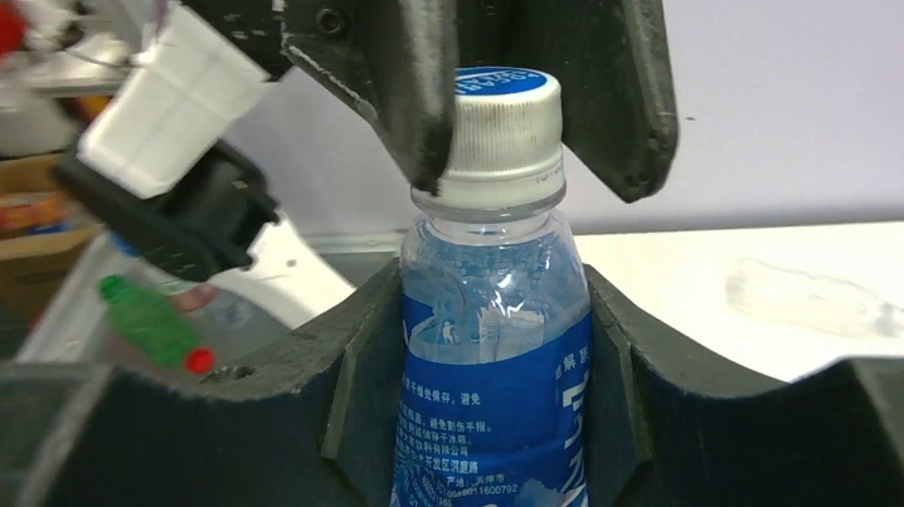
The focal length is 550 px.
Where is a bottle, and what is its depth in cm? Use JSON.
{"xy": [496, 306], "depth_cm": 9.9}
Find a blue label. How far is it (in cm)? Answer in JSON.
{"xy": [481, 79], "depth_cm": 10.2}
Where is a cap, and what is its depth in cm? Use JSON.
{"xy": [504, 174], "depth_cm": 9.5}
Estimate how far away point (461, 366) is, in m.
0.098
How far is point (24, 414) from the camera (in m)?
0.032
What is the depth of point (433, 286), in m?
0.102
